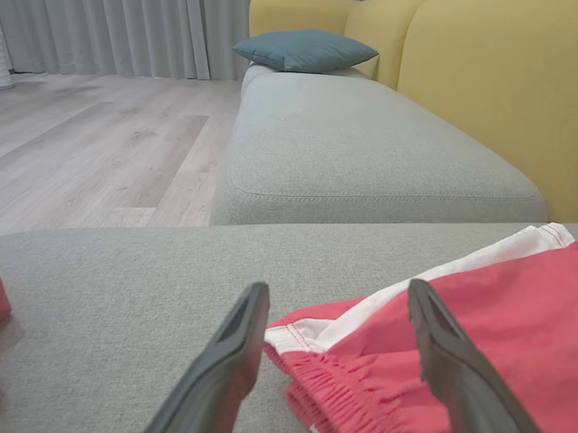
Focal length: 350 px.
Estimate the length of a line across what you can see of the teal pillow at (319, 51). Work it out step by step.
Actual size: about 63.3 cm
Edge pixels: (234, 51), (375, 51)
Size in the image = 375 - 234 = 141 px
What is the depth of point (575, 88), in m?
0.586
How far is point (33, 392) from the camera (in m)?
0.178
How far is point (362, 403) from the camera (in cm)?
13.4
